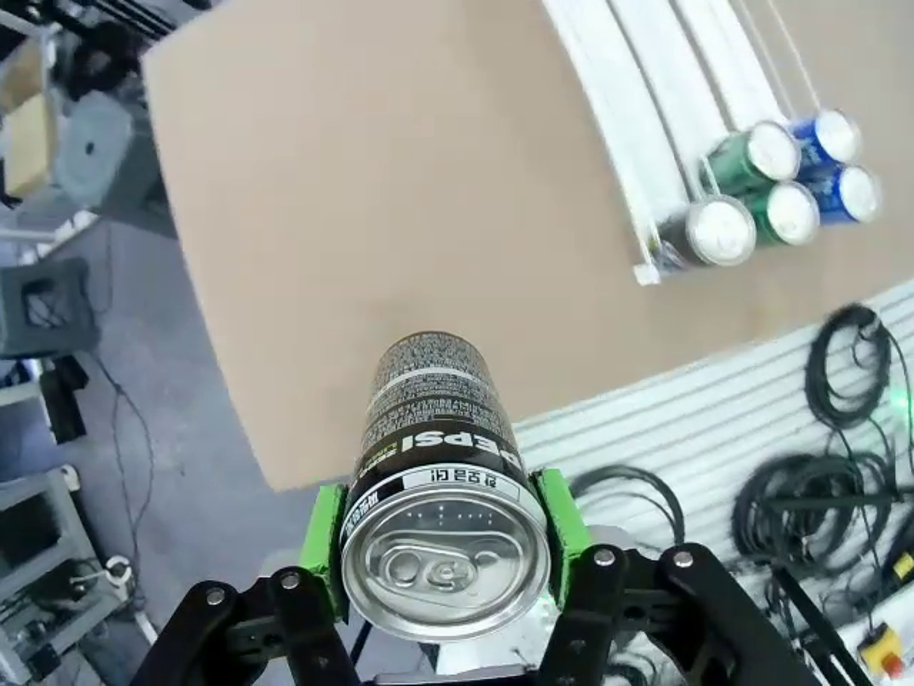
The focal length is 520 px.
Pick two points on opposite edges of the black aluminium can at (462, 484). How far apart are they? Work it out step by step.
Real size ≈ 4.7 cm
Edges: (350, 490), (529, 482)
Size in the image = √((529 - 350)² + (490 - 482)²) = 179 px
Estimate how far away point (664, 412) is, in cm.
66.3
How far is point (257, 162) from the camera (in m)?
0.528
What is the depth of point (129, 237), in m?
1.508
